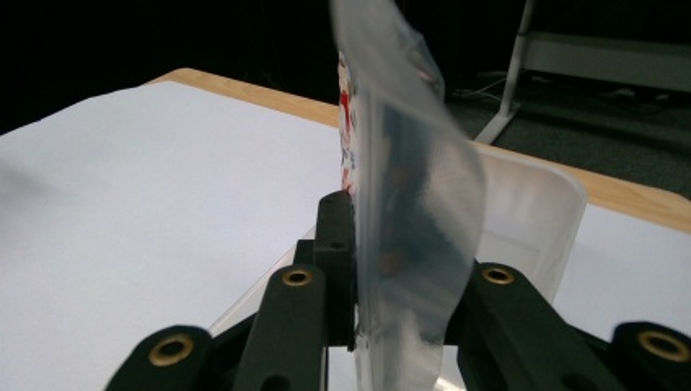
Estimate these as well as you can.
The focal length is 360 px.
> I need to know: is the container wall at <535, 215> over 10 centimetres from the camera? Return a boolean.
True
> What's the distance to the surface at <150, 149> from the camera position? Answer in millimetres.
Depth: 439 millimetres.
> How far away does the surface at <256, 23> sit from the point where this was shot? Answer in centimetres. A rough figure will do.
It's 146 centimetres away.
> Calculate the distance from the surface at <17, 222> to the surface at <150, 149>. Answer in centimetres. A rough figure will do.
Just about 15 centimetres.
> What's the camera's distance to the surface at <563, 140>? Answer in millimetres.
About 1458 millimetres from the camera.
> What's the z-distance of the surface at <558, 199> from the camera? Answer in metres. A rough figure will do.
Roughly 0.20 metres from the viewpoint.
